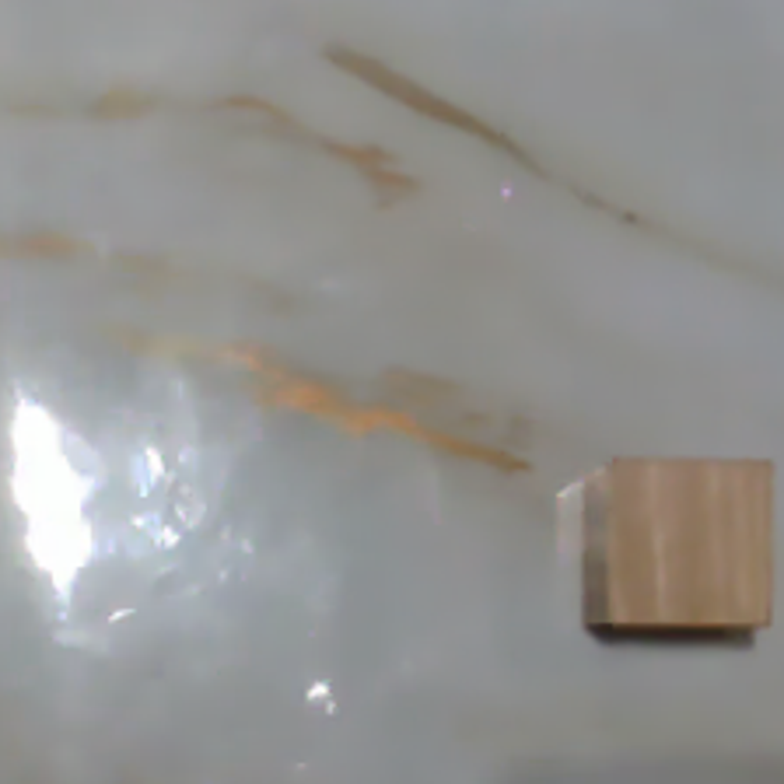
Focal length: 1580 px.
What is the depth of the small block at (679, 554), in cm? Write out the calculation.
Real size ≈ 3.1 cm
Endpoints: (679, 460), (679, 631)
Size in pixels = 631 − 460 = 171 px
Depth = focal length × real size ÷ size in pixels = 1580 × 3.1 ÷ 171 = 28.6 cm
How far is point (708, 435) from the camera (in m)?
0.315
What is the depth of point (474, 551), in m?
0.314
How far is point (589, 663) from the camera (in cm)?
31.2
